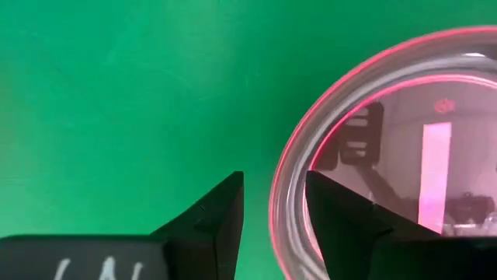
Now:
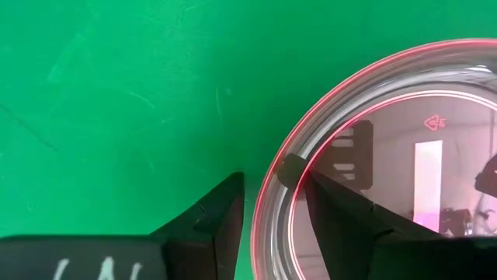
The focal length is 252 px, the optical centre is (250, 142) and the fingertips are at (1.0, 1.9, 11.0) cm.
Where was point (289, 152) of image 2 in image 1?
[303, 133]
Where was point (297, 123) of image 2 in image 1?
[311, 106]
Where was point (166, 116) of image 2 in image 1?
[202, 95]
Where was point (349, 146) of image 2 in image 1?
[363, 125]
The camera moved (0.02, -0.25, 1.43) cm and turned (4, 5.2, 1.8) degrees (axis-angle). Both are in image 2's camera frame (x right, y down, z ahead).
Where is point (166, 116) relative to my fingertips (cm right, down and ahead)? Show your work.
Match in image 1: (202, 95)
Lens distortion: small, but there's too little parallax to triangulate reliably
Estimated depth ≈ 10.2 cm
Right of the camera = (x - centre x) × depth / focal length = (166 - 250) × 10.2 / 252 = -3.4 cm
Down from the camera = (y - centre y) × depth / focal length = (116 - 142) × 10.2 / 252 = -1.1 cm
Offset = (right, down, depth) - fingertips = (-3.4, -1.1, 10.2) - (1.0, 1.9, 11.0) = (-4.4, -3.0, -0.8) cm
Between the fingers? no
